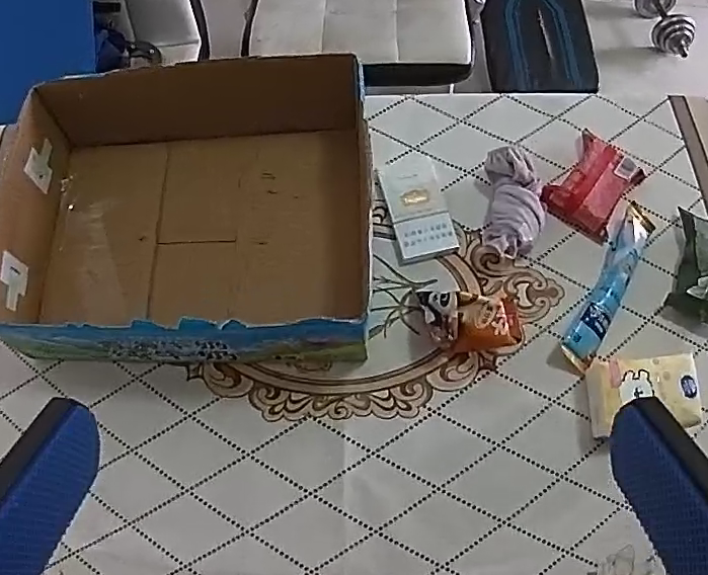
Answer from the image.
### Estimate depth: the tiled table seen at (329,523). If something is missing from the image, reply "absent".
494 mm

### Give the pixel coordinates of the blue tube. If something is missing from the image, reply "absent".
(608,296)

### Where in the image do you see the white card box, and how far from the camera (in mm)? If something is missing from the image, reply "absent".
(417,215), 592 mm

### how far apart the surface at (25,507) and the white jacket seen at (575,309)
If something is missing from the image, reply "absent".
absent

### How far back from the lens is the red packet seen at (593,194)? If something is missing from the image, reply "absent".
572 mm

